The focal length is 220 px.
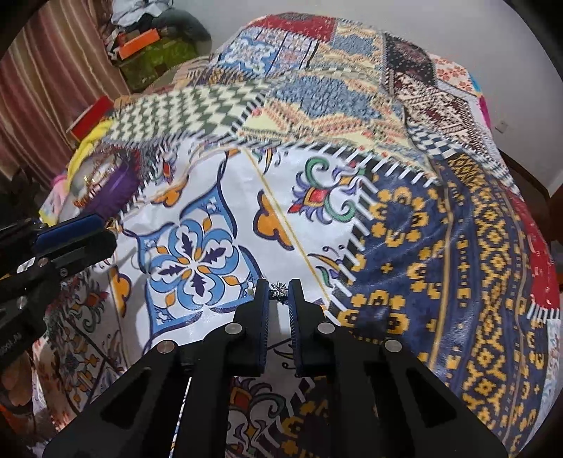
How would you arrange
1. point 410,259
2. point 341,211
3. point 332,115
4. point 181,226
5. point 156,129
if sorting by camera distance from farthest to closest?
point 156,129
point 332,115
point 181,226
point 341,211
point 410,259

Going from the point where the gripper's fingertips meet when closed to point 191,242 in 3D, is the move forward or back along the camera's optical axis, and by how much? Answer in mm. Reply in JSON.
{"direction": "forward", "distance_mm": 23}

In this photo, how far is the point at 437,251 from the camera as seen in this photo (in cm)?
10.5

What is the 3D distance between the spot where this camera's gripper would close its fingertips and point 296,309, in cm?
3.8

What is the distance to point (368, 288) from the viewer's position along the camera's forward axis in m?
0.12

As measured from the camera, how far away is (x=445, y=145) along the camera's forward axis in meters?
0.18

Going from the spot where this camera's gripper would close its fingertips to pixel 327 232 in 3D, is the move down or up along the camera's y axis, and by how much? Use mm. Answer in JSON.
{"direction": "up", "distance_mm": 37}

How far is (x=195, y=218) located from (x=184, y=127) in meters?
0.10

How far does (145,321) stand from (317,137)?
18.4 cm

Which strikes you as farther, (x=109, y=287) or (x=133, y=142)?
(x=133, y=142)

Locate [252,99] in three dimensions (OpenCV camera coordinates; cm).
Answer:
(-2.2, -13.3, 18.9)

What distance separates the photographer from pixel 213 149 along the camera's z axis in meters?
0.16

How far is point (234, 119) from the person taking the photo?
178mm

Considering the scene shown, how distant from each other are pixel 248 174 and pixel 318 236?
0.06 metres

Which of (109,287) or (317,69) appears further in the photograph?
(317,69)

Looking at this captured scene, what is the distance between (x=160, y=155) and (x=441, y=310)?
26.0 centimetres

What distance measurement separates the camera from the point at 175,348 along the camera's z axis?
0.06 meters

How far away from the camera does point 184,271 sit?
14.3 centimetres

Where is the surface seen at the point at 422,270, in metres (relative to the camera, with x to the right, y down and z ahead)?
(0.088, 0.022, 0.106)

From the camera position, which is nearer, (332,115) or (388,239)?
(388,239)

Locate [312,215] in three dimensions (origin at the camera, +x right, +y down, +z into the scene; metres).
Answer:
(0.025, -0.011, 0.138)

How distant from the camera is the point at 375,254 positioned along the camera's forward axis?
123 millimetres

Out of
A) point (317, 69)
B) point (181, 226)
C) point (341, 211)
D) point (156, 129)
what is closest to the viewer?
point (341, 211)

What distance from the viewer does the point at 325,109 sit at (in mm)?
190

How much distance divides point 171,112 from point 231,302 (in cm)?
23.5

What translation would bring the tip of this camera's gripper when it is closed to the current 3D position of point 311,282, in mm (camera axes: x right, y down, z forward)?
(22, -6, 2)

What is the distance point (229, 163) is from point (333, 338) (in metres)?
0.13
